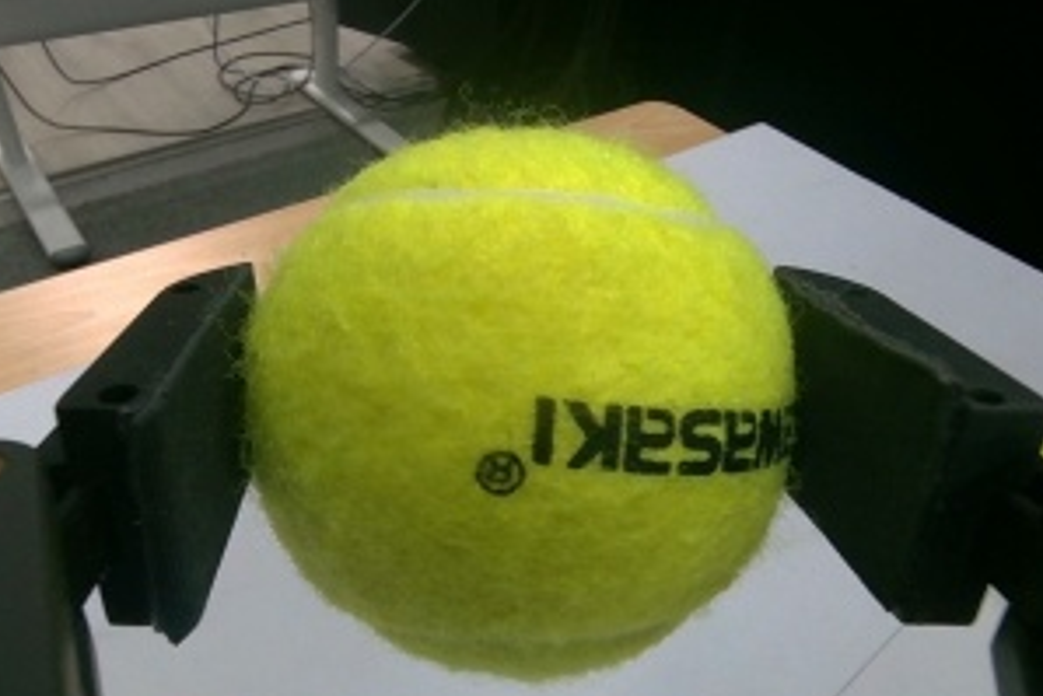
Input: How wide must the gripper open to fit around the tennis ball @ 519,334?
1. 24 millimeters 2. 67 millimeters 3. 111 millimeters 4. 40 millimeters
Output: 2
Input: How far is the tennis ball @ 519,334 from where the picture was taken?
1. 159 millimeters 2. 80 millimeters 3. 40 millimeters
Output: 2
